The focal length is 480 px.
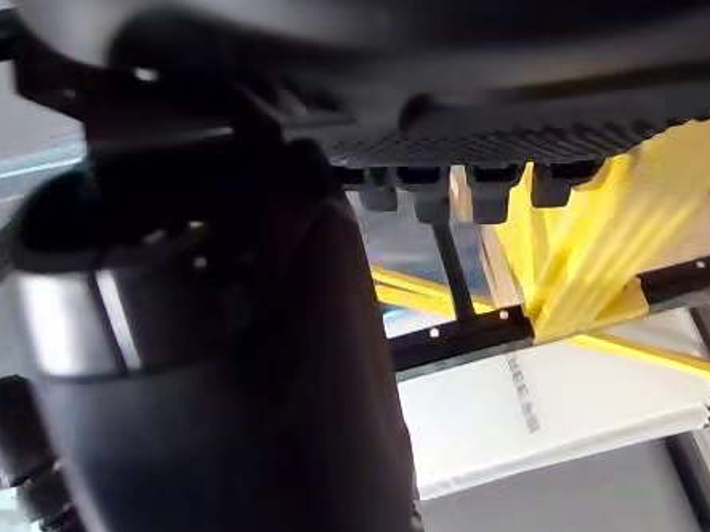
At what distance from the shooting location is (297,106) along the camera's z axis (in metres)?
0.06

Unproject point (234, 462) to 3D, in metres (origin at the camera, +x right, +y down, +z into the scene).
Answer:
(-0.012, 0.020, 0.051)

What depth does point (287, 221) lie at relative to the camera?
0.05m

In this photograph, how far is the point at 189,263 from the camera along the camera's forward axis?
46mm

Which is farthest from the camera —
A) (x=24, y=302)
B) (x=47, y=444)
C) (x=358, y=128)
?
(x=47, y=444)

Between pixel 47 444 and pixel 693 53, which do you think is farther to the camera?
pixel 47 444

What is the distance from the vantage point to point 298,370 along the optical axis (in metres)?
0.05

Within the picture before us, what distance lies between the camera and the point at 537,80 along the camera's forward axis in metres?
0.06

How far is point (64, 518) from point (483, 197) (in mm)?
188

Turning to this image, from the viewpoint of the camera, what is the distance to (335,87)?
6.0cm

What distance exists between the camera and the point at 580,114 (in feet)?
0.21

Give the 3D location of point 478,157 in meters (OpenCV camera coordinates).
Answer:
(0.021, -0.019, 0.083)

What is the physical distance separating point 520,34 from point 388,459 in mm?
54

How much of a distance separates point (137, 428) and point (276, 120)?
39 millimetres

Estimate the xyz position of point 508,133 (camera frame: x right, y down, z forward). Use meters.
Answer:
(0.023, -0.019, 0.070)

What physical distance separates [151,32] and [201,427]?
4.2 cm

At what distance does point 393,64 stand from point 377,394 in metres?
0.04

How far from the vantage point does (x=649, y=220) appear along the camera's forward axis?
0.654ft

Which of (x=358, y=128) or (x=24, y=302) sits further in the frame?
(x=358, y=128)

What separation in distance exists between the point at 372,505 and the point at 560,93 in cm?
5.7

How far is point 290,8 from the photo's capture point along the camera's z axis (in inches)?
2.04

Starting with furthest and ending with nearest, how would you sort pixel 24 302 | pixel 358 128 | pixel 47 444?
pixel 47 444 → pixel 358 128 → pixel 24 302
